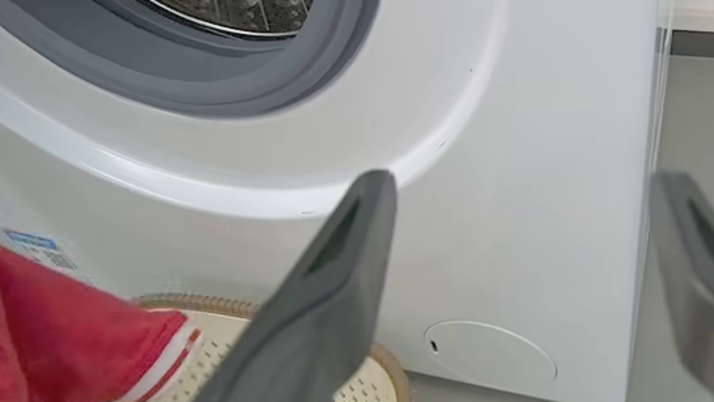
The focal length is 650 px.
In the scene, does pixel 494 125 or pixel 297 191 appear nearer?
pixel 494 125

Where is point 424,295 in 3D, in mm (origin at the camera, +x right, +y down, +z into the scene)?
(51, 71, 503)

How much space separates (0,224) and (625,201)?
23.88 inches

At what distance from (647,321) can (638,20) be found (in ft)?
1.416

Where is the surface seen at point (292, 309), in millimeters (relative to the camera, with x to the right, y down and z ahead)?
(-8, 13, 86)

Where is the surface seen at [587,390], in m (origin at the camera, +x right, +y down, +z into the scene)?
(0.189, 0.159, 0.523)

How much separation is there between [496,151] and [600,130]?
0.064 m

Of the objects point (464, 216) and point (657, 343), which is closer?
point (464, 216)

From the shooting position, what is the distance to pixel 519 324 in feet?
1.595

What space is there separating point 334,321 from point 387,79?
1.018ft

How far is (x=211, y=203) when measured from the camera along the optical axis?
0.532 metres

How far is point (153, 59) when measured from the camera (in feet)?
1.624

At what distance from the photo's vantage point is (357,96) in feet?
1.329

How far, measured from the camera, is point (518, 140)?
0.347 m

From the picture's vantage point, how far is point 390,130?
0.412 m

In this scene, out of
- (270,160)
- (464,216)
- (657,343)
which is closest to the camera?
(464,216)

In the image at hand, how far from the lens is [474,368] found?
0.566 m

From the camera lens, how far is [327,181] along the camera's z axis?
0.476 metres

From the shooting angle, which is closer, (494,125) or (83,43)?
(494,125)

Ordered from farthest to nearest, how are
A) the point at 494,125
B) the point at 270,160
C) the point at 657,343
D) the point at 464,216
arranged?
the point at 657,343 → the point at 270,160 → the point at 464,216 → the point at 494,125

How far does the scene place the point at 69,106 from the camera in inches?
21.37

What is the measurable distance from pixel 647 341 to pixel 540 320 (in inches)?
7.91

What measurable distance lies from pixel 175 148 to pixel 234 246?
0.091m
